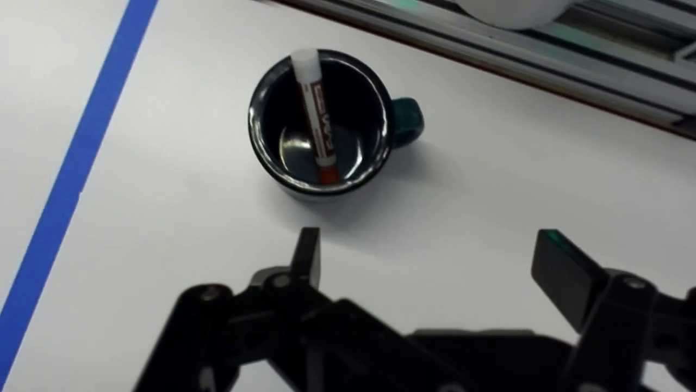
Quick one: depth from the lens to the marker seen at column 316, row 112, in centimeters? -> Around 28.9 centimeters
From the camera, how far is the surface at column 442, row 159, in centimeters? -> Around 38.1 centimeters
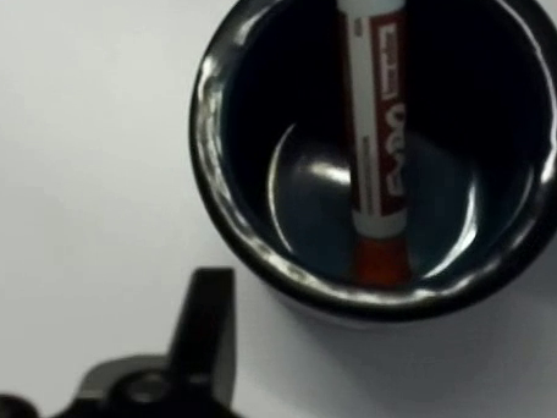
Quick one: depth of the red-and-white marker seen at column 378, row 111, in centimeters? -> Around 24.9 centimeters
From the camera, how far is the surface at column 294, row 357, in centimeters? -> Around 31.3 centimeters
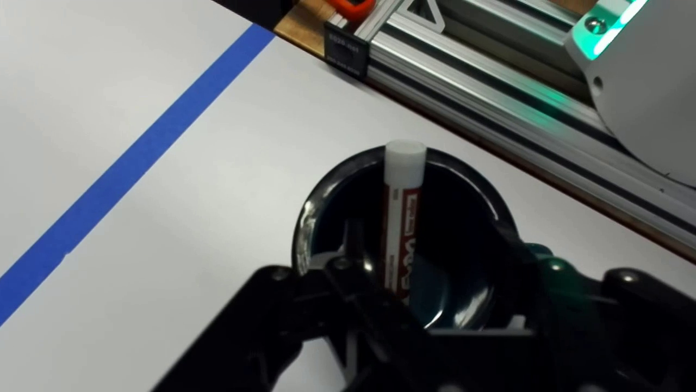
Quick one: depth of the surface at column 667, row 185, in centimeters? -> Around 25.3 centimeters
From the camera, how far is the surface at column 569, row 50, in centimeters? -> Around 28.6 centimeters
